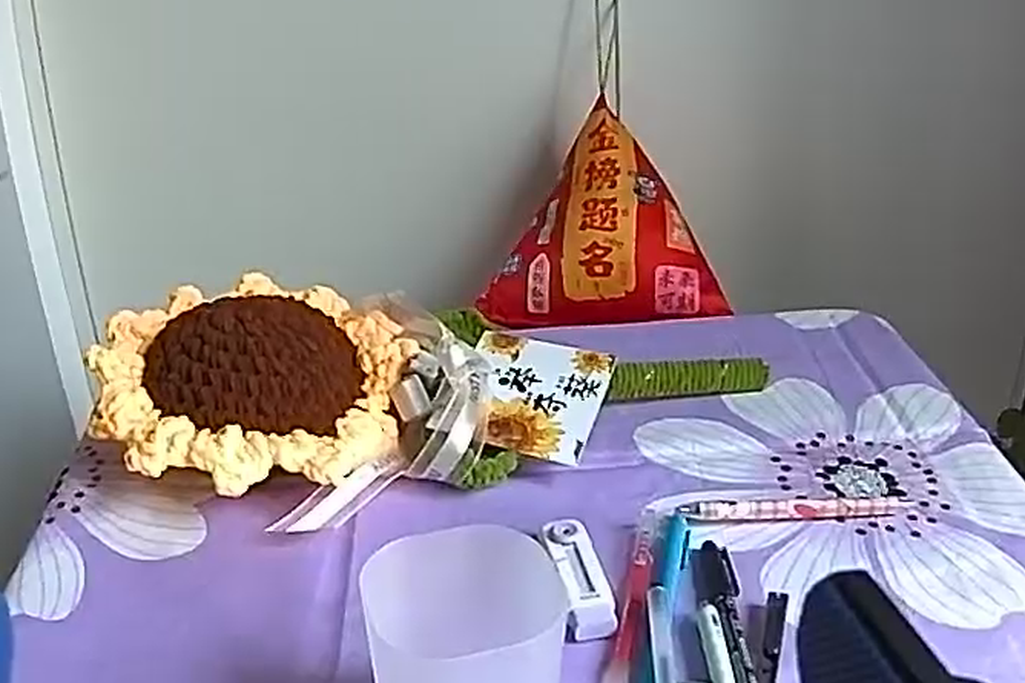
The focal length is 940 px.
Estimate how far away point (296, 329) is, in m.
0.56
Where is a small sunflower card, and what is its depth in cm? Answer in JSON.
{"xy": [551, 402], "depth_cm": 55.9}
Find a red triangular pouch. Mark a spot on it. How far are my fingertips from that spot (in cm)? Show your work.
Where the fingertips would meet: pixel (415, 555), depth ≈ 13.1 cm
Red triangular pouch: pixel (605, 230), depth ≈ 74.4 cm
Ahead = object depth - fingertip depth = 74.4 - 13.1 = 61.3 cm
Right of the fingertips ≈ 15.1 cm
Down from the fingertips ≈ -9.8 cm
Total distance = √(ahead² + right² + down²) = √(61.3² + 15.1² + (-9.8)²) = 63.9 cm
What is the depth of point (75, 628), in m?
0.44
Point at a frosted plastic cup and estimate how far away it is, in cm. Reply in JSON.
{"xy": [462, 668], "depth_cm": 29.7}
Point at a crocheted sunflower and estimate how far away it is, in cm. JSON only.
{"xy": [252, 392], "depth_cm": 52.6}
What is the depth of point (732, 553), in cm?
46.4
